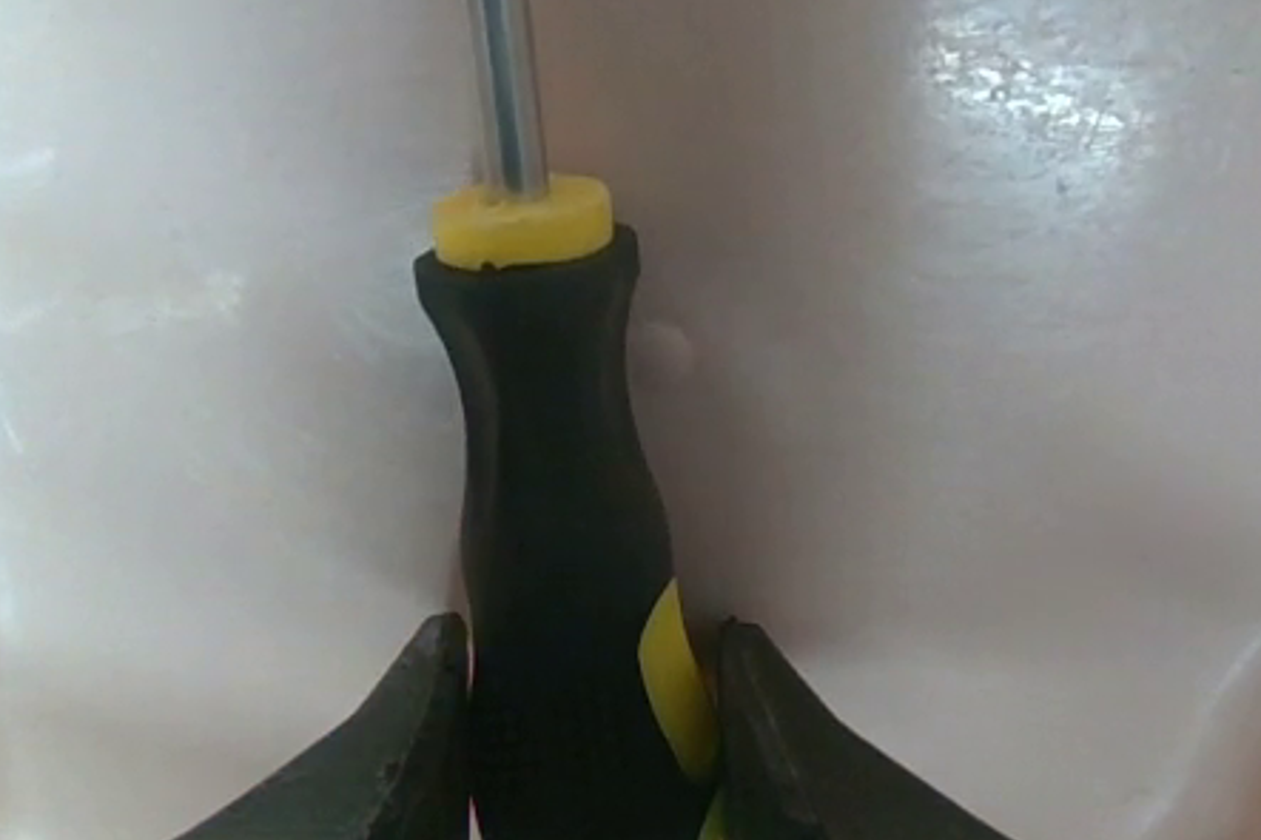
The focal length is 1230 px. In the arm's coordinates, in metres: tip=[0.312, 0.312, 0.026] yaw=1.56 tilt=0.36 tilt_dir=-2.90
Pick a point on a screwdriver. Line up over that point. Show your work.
Screwdriver: at (593, 721)
Where the gripper would land: (605, 644)
Error right in the image ≈ 0.001 m
Error up in the image ≈ 0.007 m, ignoring height (the point only appears below the landing spot because of the viewpoint)
Image right, in the arm's axes = (cos(yaw), sin(yaw)) = (cos(1.56), sin(1.56)) = (0.011, 1.000)
Image up, in the arm's axes = (-sin(yaw), cos(yaw)) = (-1.000, 0.011)
Move = error right × image right + error up × image up = 0.001 × (0.011, 1.000) + 0.007 × (-1.000, 0.011) = (-0.007, 0.001) m
Target = tip + move = (0.312, 0.312) + (-0.007, 0.001) = (0.305, 0.313) m
Length of the move = √((-0.007)² + 0.001²) = 0.007 m
Lined up before the move (within 0.02 m)? 0.007 < 0.02, so yes
